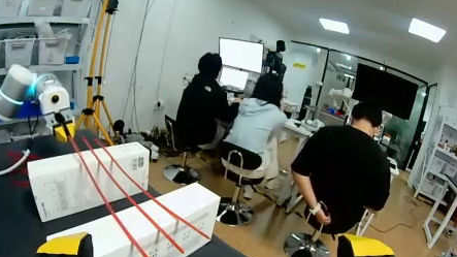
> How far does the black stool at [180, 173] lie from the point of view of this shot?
215.6 cm.
